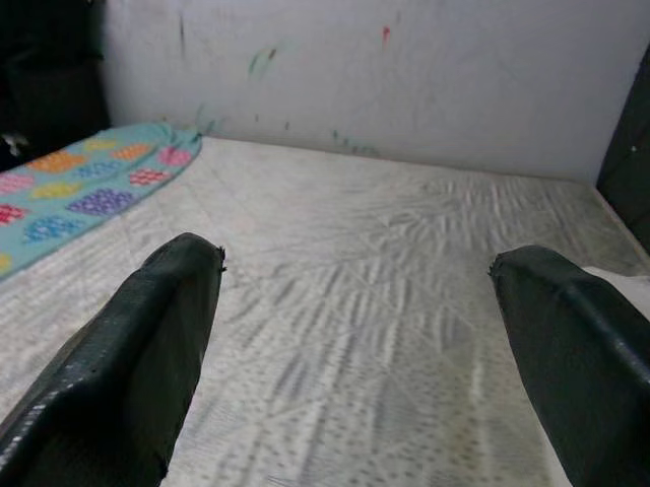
pixel (451, 318)-pixel (603, 224) closer to camera: pixel (451, 318)
pixel (362, 209) z-depth (centimetres): 103.0
measured depth of pixel (326, 212) (centimetres): 100.9
pixel (419, 326) distance from lens (centimetres): 67.4
pixel (286, 217) z distance from camera (centimetres): 98.2
Euclidean distance pixel (403, 322) to pixel (326, 212) (centimetres): 40.6
distance camera to pixel (403, 322) (centimetres): 68.0
